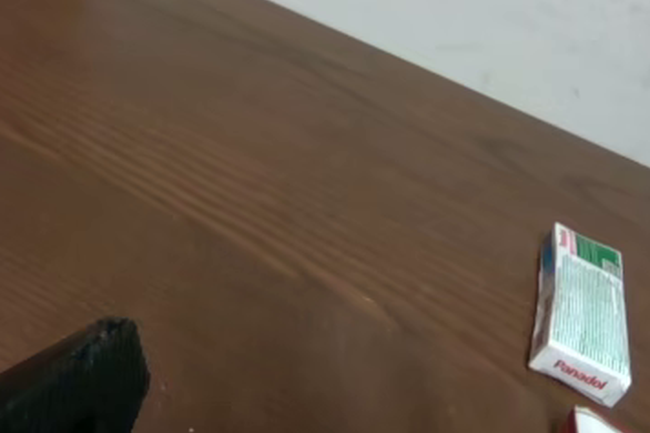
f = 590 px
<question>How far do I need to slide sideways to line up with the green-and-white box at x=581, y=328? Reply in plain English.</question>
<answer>The horizontal offset in the image from the tool tip to the green-and-white box is 95 mm to the right.</answer>
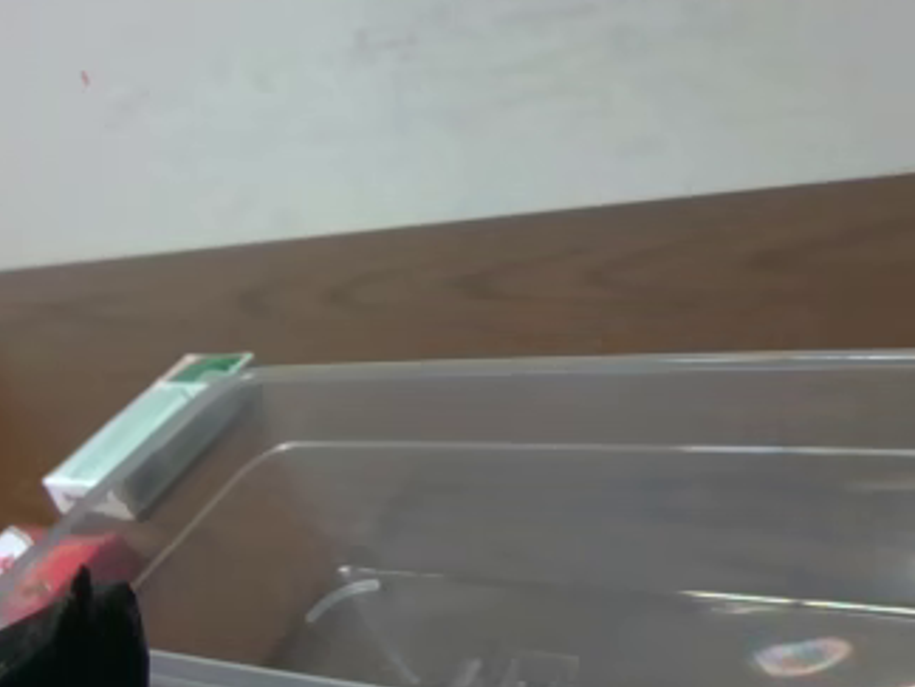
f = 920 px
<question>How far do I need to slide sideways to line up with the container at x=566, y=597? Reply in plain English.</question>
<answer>The horizontal offset in the image from the tool tip to the container at x=566, y=597 is 11 mm to the left.</answer>
